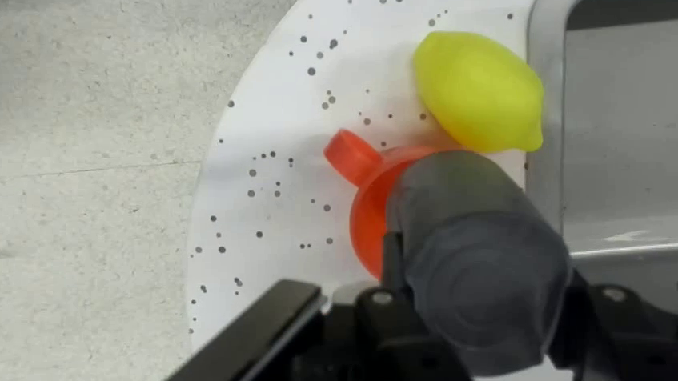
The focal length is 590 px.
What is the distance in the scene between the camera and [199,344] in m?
0.289

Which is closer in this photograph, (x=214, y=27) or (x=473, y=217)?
(x=473, y=217)

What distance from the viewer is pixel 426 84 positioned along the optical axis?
0.737 feet

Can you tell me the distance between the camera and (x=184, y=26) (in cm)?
77.9

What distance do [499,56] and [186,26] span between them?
642mm

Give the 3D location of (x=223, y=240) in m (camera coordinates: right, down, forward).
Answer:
(-0.053, 0.023, 0.272)

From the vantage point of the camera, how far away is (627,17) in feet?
0.959

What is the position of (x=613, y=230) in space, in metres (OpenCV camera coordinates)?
(0.157, 0.023, 0.327)

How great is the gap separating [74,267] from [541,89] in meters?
0.833

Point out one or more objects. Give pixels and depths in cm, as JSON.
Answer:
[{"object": "yellow lemon", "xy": [479, 91], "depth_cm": 21.3}, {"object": "gray sink", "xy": [627, 155], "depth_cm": 31.5}, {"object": "red cup", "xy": [368, 224], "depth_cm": 22.6}, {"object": "white counter", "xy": [275, 235], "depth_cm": 27.0}]

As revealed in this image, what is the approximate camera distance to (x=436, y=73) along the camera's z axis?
219 millimetres

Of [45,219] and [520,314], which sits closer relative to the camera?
[520,314]

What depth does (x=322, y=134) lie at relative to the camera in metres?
0.255

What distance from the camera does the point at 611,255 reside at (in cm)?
32.8

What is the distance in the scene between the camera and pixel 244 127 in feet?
0.839

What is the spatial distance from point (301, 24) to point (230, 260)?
0.111 m

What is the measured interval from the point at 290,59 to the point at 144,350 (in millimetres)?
801

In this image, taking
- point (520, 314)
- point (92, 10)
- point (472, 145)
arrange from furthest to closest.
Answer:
1. point (92, 10)
2. point (472, 145)
3. point (520, 314)
